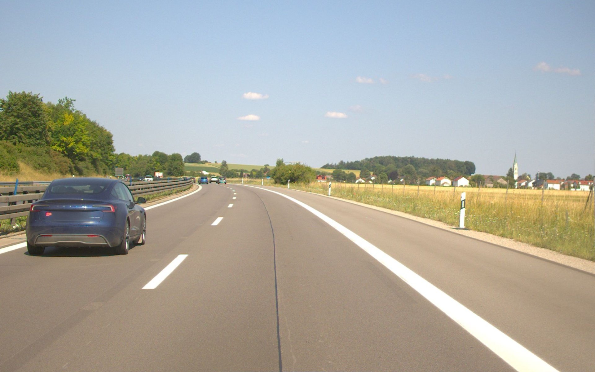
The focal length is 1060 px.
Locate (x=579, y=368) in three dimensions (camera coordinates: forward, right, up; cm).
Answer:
(838, 224, -146)

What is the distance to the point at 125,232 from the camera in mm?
18719

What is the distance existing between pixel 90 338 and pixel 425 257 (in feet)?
34.6

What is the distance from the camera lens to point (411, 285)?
574 inches

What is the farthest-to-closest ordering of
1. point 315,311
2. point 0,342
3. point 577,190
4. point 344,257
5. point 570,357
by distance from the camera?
point 577,190, point 344,257, point 315,311, point 0,342, point 570,357

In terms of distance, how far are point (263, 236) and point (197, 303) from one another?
1309 centimetres

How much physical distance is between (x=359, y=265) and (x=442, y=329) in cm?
736

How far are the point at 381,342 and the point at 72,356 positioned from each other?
277cm

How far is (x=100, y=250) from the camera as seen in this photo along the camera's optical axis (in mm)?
16934

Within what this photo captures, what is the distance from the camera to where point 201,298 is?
12961 millimetres

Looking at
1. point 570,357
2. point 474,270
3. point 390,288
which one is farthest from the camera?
point 474,270

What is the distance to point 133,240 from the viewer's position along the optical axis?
2002 cm

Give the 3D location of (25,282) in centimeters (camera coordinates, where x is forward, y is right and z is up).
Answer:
(1469, -373, -138)

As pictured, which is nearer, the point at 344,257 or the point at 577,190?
the point at 344,257

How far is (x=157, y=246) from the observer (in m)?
22.0

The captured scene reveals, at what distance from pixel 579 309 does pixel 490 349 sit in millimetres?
3274

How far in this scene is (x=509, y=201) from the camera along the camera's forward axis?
3719 centimetres

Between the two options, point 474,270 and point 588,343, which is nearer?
point 588,343

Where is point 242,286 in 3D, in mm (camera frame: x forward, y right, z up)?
(14180, -707, -1390)

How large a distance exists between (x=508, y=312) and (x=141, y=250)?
10362 millimetres

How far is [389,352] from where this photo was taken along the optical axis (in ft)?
30.0

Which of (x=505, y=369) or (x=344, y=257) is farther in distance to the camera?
(x=344, y=257)

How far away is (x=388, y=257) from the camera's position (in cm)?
1934
